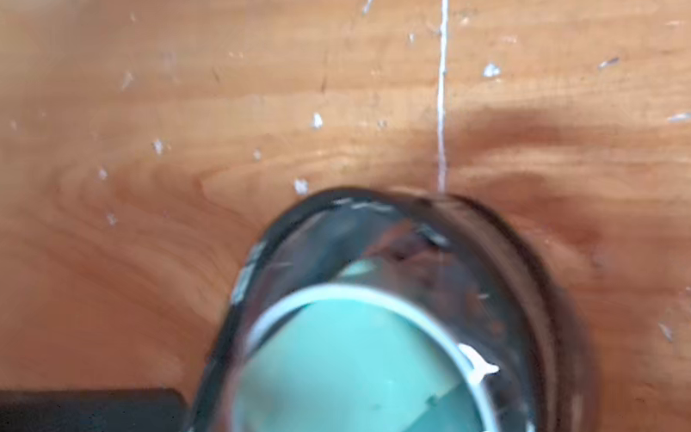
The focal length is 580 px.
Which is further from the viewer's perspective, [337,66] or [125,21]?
[125,21]

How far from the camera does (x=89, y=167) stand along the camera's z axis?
241mm

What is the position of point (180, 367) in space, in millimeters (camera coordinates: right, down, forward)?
(-47, 43, 190)

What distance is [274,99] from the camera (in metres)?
0.193

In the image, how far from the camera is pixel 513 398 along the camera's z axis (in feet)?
0.322

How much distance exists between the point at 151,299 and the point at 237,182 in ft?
0.150

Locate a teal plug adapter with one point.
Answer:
(347, 421)

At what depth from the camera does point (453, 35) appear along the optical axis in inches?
6.24

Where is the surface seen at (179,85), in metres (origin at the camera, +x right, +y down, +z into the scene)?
(-0.052, -0.039, 0.222)

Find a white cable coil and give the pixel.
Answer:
(375, 305)

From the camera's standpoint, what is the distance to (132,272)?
21.3cm

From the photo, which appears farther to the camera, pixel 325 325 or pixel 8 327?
pixel 8 327

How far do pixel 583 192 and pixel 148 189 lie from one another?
0.488 ft

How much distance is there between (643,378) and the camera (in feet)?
0.352

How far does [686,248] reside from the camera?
0.108 meters

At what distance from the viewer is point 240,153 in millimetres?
197

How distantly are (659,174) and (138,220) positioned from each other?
16.8 cm

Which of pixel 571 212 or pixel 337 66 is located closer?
pixel 571 212

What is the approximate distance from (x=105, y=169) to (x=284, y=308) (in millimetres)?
130
